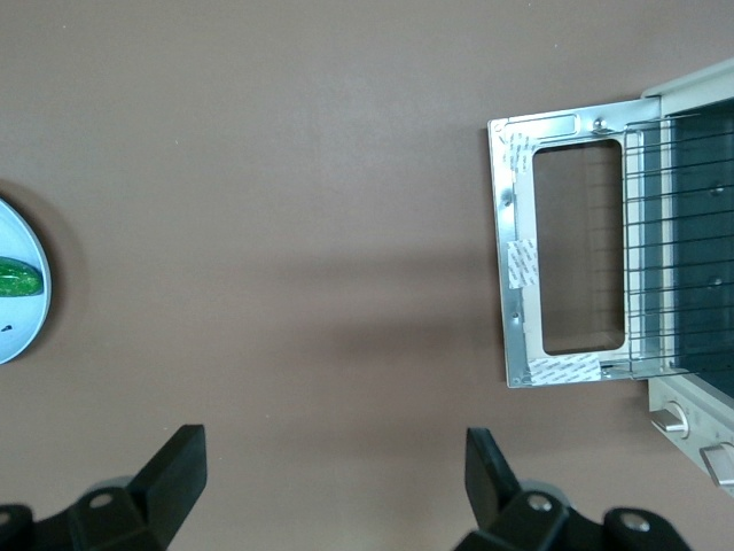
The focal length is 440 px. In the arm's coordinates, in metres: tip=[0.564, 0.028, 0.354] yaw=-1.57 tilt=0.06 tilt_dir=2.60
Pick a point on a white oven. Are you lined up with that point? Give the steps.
White oven: at (613, 194)
Where the gripper would land: (374, 267)
Offset right in the picture ≈ 0.262 m
Offset up in the picture ≈ 0.076 m
Picture right, in the arm's axes = (cos(yaw), sin(yaw)) = (cos(-1.57), sin(-1.57)) = (0.001, -1.000)
Picture up, in the arm's axes = (-sin(yaw), cos(yaw)) = (1.000, 0.001)
Move = offset right × picture right + offset up × picture up = 0.262 × (0.001, -1.000) + 0.076 × (1.000, 0.001) = (0.076, -0.262) m
New position = tip + move = (0.564, 0.028) + (0.076, -0.262) = (0.640, -0.234) m
Distance to move = √(0.076² + (-0.262)²) = 0.273 m
Lined up (within 0.02 m)? 0.273 ≥ 0.02, so no
